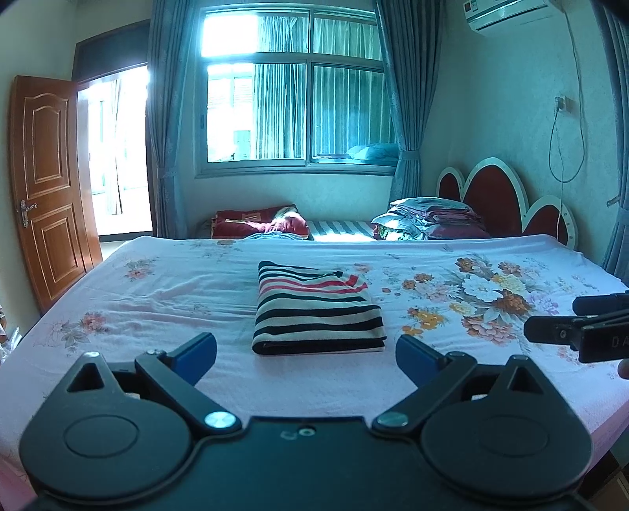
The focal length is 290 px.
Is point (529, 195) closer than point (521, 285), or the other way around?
point (521, 285)

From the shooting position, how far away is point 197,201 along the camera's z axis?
2.165m

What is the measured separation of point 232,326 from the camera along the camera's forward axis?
528 millimetres

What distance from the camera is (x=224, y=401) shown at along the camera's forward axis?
0.359 meters

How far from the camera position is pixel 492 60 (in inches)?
54.75

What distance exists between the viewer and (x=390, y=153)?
2.373 m

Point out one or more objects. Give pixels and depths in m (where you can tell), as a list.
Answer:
- pink floral sheet (157, 283): 0.641 m
- wooden door (47, 189)
- red headboard (491, 197): 1.657 m
- red cushion (260, 224): 1.941 m
- small striped garment (317, 311): 0.511 m

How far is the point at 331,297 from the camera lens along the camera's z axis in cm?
55.7

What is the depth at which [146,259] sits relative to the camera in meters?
0.748

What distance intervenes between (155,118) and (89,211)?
1167 millimetres

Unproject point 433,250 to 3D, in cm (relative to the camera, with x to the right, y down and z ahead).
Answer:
(42.1, -5.4, 93.0)

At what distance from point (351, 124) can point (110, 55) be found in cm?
223.2

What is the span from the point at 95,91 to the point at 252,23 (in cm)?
276.8

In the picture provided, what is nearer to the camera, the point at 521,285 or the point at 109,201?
the point at 521,285

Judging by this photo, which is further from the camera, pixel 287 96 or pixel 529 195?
pixel 287 96

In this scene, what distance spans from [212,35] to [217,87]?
537 millimetres

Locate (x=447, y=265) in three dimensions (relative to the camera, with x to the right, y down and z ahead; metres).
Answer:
(0.423, -0.003, 0.821)

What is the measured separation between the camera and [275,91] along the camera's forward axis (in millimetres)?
2073
